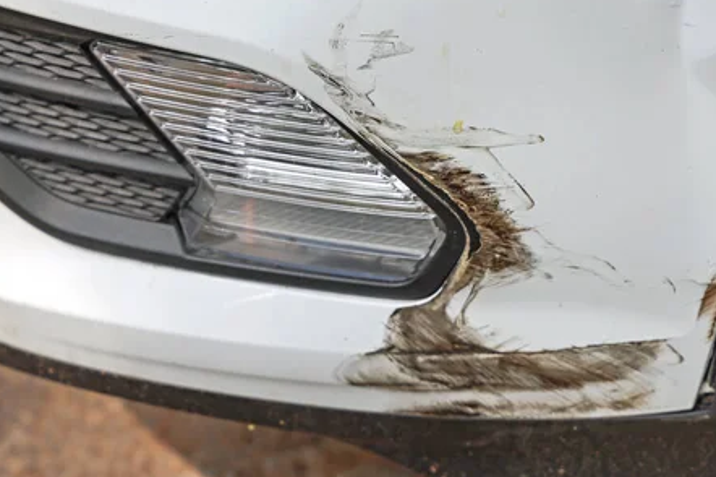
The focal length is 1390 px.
(1) Depth to the headlight lens @ (277, 172), please. Measure in m.
Solution: 0.945
(2) Measure longest side of the headlight lens @ (277, 172). Measure in m.
Solution: 0.270
